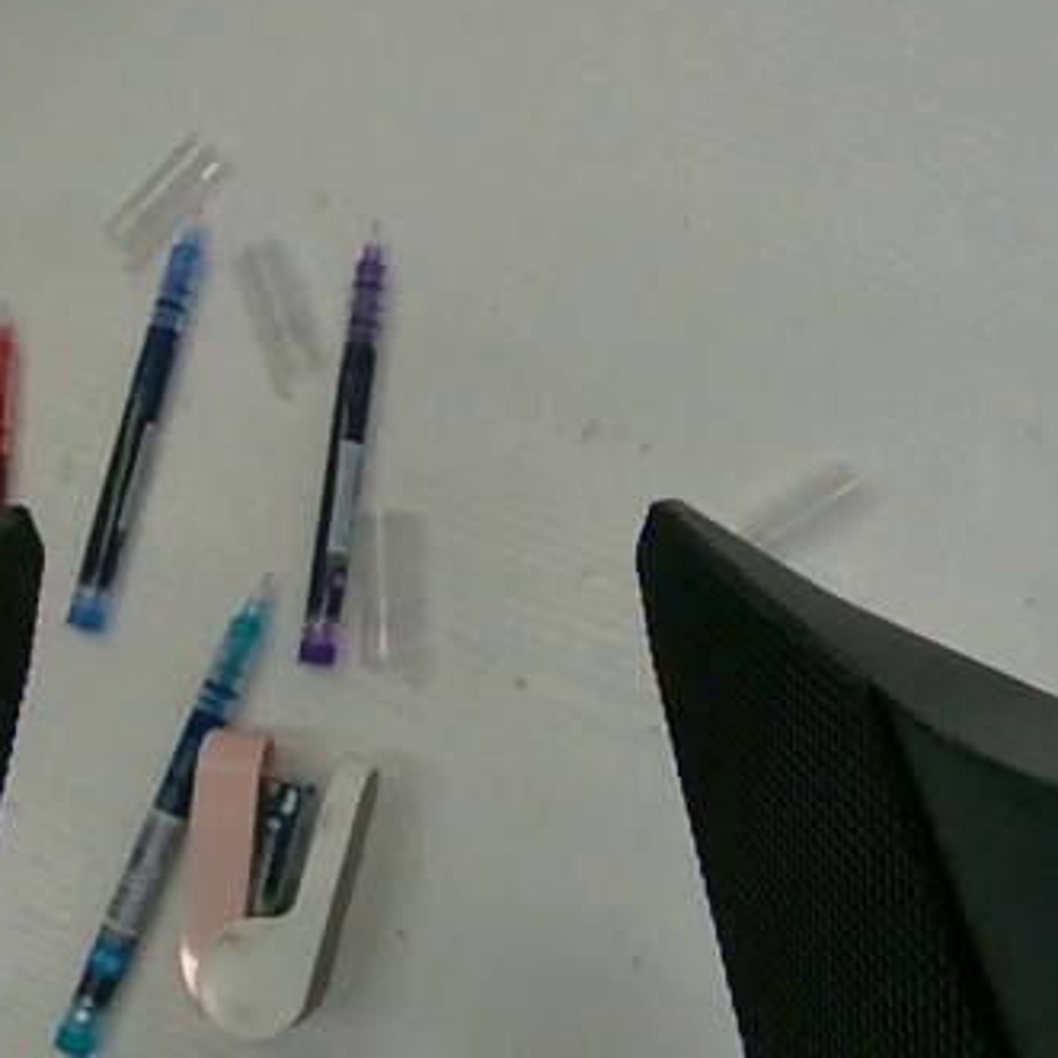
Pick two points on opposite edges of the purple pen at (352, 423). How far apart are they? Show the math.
Physical span ≈ 11.7 cm
Opposite edges: (317, 666), (378, 245)
Apparent span = √((378 − 317)² + (666 − 245)²) = 425 px
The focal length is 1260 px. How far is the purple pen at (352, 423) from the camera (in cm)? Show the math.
Depth = focal length × physical span / apparent span = 1260 × 11.7 / 425 = 34.7 cm
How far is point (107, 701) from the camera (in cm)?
32.9
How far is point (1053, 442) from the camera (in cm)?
31.6
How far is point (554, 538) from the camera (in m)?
0.33
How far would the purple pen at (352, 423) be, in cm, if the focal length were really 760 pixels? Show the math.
Depth = focal length × physical span / apparent span = 760 × 11.7 / 425 = 20.9 cm
